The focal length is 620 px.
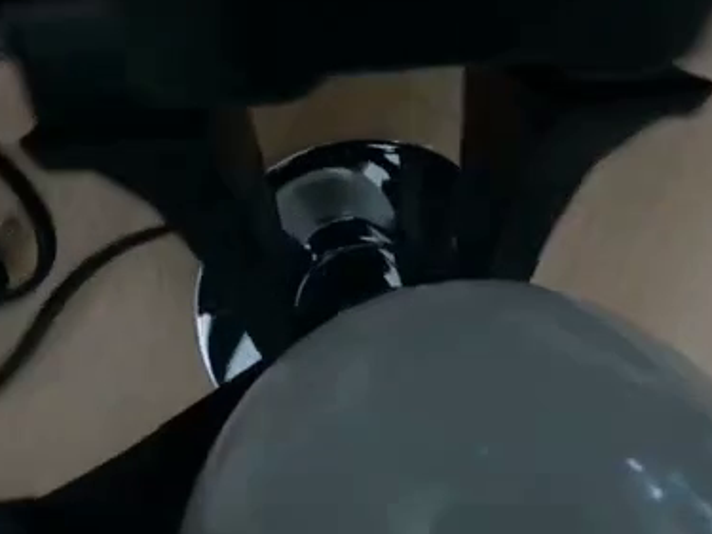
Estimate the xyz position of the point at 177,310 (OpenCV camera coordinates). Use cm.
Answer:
(-5.4, 1.3, 18.7)

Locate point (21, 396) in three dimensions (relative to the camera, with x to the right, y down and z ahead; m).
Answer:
(-0.101, 0.039, 0.187)

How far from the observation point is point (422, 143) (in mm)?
185

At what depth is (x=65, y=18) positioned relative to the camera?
0.284 feet

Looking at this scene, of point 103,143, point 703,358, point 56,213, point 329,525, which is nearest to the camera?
point 329,525

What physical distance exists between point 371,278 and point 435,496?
0.398ft

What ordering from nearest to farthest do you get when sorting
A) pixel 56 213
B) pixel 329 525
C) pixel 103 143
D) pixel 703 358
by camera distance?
pixel 329 525, pixel 103 143, pixel 56 213, pixel 703 358

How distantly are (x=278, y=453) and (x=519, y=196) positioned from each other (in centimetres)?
7.2

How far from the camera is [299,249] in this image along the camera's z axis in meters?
0.18

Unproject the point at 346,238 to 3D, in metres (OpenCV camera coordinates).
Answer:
(-0.003, -0.008, 0.180)

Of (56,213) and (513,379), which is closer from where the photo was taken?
(513,379)

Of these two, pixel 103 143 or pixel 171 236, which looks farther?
pixel 171 236

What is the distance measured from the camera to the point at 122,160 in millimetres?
97

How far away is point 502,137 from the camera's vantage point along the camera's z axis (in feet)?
0.38

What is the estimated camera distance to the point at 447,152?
0.19m

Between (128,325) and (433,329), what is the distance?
14.4 cm

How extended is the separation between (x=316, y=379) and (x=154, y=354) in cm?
13.7

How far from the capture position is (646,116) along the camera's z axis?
0.10m

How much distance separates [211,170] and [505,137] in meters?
0.05

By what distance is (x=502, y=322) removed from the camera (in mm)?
65

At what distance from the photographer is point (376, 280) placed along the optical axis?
175mm

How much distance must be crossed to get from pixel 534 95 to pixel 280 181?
0.309 ft
